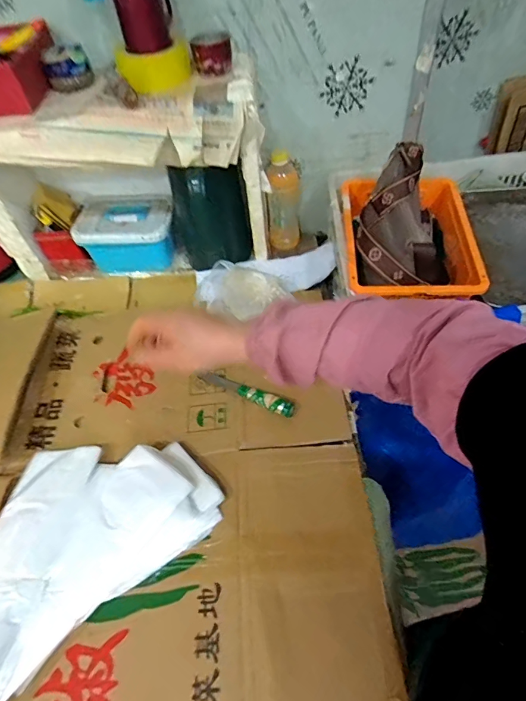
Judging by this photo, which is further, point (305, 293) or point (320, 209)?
point (320, 209)

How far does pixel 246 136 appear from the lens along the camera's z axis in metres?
0.654

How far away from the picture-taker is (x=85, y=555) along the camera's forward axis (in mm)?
521

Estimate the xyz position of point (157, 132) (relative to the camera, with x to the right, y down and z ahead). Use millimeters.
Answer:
(-155, -322, 609)

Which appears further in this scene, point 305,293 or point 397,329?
point 305,293

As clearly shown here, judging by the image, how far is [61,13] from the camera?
25.99 inches

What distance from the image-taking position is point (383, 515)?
57.7 centimetres

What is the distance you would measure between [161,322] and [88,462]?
299mm

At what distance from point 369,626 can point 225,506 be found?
22.6cm

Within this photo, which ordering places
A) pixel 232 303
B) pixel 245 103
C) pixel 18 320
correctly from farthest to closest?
pixel 18 320
pixel 232 303
pixel 245 103

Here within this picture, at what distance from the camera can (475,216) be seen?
82.5 centimetres

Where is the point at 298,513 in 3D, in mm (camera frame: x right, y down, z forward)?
(49, 222, 561)

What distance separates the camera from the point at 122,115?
60.0cm

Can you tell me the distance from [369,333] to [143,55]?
55.6 cm

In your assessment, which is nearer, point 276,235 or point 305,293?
point 305,293

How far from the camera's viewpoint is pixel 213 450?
636mm

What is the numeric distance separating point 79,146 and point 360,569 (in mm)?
710

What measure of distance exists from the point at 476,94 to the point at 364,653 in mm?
1078

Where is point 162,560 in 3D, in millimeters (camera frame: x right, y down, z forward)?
(-130, 270, 533)

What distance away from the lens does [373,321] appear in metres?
0.375

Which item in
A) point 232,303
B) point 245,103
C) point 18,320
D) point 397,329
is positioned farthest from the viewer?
point 18,320

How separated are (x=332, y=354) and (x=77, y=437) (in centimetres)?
47.9

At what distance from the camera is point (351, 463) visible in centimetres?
60.1
